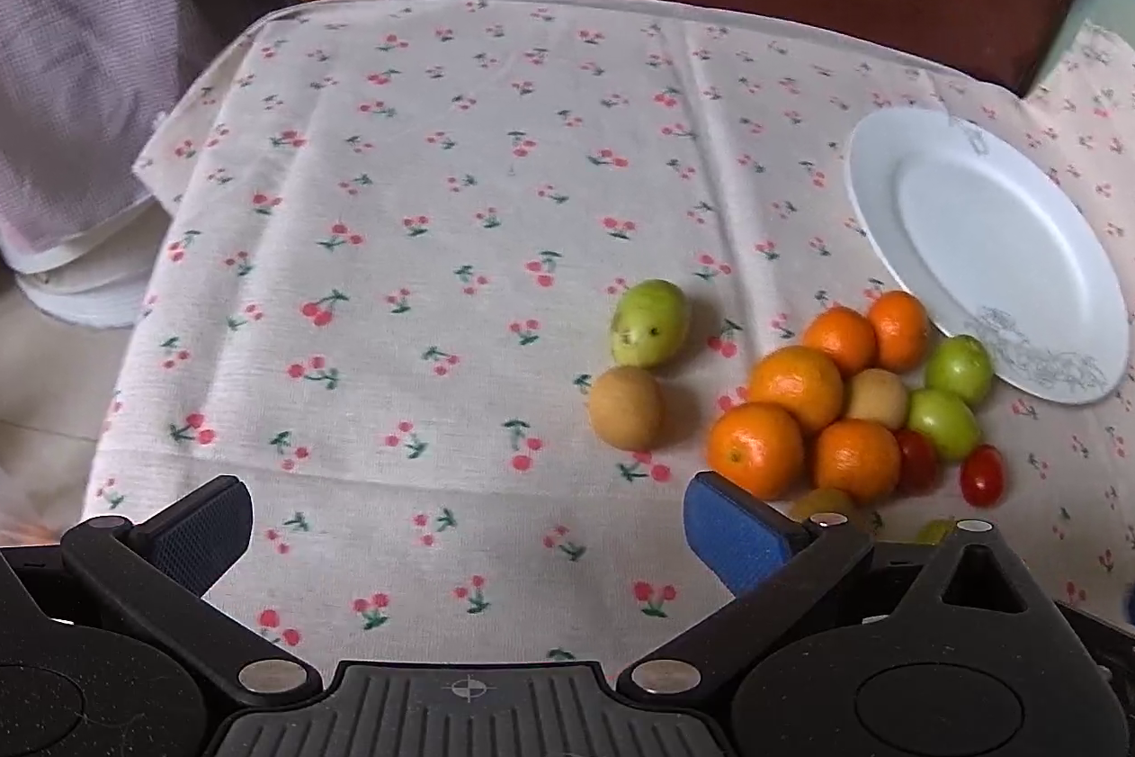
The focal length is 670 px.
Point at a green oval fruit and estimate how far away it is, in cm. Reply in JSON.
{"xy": [652, 311], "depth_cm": 22.7}
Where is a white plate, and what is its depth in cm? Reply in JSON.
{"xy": [972, 230], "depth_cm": 28.6}
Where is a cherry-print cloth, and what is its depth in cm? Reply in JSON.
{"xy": [417, 198], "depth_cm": 28.5}
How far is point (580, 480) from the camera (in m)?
0.211
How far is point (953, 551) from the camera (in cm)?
7.5
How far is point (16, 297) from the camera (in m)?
0.653
